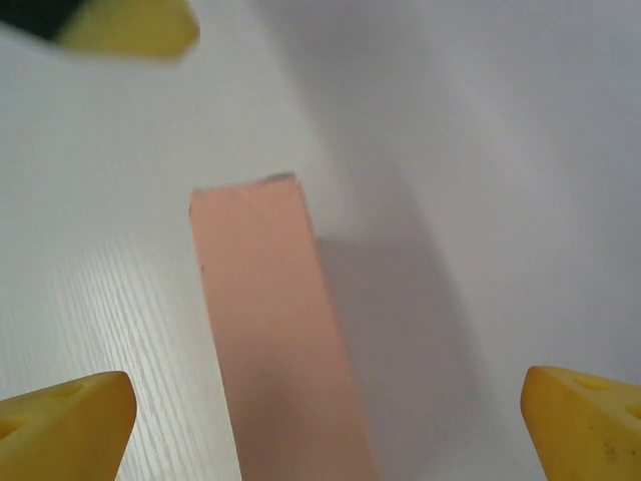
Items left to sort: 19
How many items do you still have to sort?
I still have 19 items to sort.
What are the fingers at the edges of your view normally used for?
Gripping and picking up objects.
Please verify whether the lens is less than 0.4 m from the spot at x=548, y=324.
Yes
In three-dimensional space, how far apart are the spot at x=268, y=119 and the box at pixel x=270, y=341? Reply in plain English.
The real-world distance between the spot at x=268, y=119 and the box at pixel x=270, y=341 is approximately 0.183 m.
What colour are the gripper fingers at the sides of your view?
The gripper fingers are yellow.
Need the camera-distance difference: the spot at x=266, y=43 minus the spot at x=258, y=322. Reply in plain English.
Relative to the spot at x=258, y=322, the spot at x=266, y=43 is further back by 0.158 m.
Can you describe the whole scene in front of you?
A long, plain, box-like object lies on a pale surface, running out of the bottom of the view. Gripper fingers show at the left and right edges, and another blurry part sticks in at the top left. A soft shadow falls across the surface to the right of the object.
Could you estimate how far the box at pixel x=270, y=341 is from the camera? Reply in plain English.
Along the camera's viewing axis, the box at pixel x=270, y=341 is 0.122 m out.
